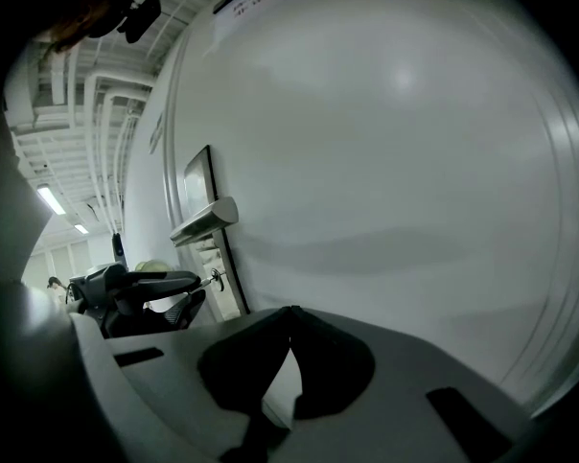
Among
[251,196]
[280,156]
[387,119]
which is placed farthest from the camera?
[251,196]

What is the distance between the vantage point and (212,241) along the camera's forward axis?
0.631 feet

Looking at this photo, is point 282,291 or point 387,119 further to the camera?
point 282,291

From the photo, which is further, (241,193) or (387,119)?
(241,193)

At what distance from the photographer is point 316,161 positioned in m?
0.120

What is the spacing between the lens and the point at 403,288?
3.96 inches

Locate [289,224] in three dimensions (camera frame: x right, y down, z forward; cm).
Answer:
(0.0, -0.7, 14.4)

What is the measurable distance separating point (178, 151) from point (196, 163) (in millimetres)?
108

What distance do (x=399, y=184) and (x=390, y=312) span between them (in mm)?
114

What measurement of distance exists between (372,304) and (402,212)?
8.7 centimetres

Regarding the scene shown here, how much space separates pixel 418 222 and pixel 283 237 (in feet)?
0.402

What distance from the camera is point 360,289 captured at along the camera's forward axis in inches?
4.71

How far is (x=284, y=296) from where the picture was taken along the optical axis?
16.4 cm

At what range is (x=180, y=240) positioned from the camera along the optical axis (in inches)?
5.44

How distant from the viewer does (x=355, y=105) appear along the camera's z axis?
0.309 feet

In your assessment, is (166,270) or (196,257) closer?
(196,257)

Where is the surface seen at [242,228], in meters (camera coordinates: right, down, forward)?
(-0.060, -0.004, 0.177)

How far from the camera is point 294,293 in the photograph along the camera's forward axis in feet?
0.512

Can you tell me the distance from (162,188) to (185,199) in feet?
0.817

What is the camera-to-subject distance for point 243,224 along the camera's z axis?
17.5cm

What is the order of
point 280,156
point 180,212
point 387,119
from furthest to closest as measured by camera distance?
point 180,212
point 280,156
point 387,119

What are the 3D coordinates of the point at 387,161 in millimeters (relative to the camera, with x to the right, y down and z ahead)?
(76, -55, 93)

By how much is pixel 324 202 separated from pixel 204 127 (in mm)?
228
